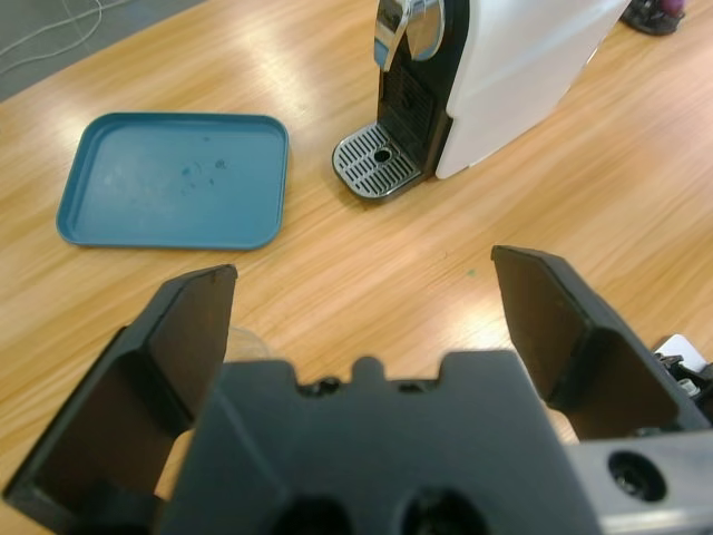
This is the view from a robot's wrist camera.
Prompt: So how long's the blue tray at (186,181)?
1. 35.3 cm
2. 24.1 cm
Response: 2

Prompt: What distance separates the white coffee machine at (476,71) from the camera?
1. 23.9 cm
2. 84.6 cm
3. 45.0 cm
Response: 1

